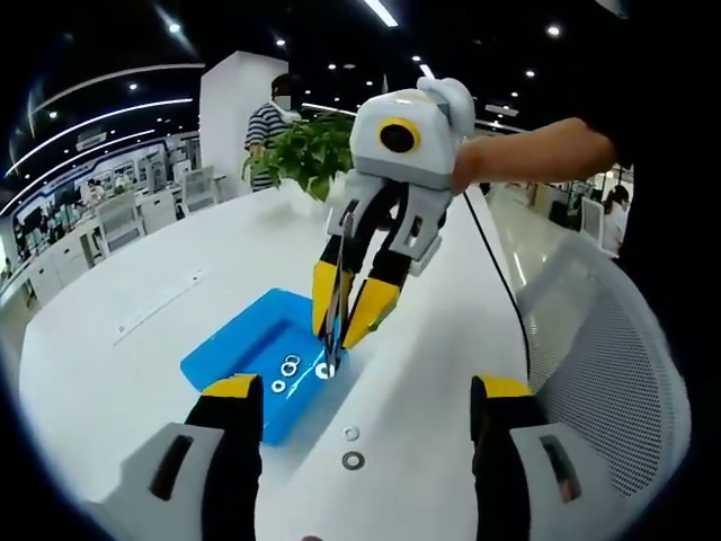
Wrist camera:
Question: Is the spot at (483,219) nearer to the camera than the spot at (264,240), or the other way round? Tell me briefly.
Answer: The spot at (264,240) is closer.

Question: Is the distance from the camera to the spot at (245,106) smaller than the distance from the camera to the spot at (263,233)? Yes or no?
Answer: No.

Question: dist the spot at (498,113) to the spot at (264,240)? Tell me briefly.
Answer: About 242.0 inches.

